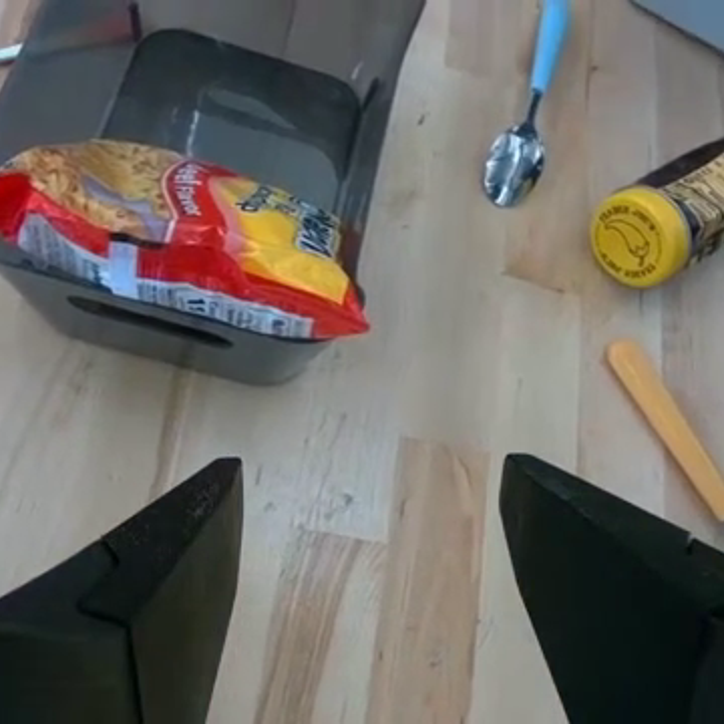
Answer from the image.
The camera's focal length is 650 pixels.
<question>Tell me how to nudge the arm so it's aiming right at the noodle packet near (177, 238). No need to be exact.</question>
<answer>Left: 5 cm, up: 3 cm</answer>
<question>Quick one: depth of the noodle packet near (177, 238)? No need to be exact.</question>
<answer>19 cm</answer>
